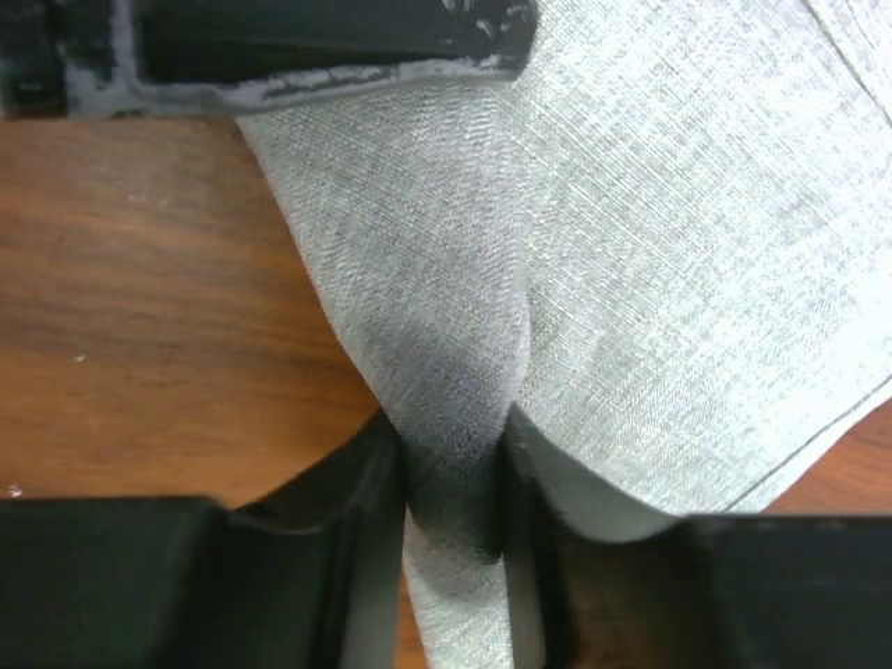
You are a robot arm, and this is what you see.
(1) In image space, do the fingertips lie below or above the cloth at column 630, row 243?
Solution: The fingertips appear below the cloth at column 630, row 243 in the picture.
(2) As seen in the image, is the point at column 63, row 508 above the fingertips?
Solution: No.
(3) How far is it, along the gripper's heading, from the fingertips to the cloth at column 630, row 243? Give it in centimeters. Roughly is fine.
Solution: 3 cm ahead.
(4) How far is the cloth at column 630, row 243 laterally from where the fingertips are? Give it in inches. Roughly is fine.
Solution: Just about 2 in right.
